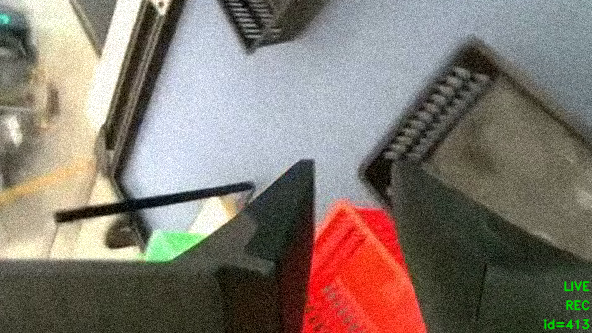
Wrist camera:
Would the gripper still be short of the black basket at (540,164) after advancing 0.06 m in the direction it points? Yes.
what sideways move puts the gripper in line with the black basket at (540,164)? It's 0.119 m right.
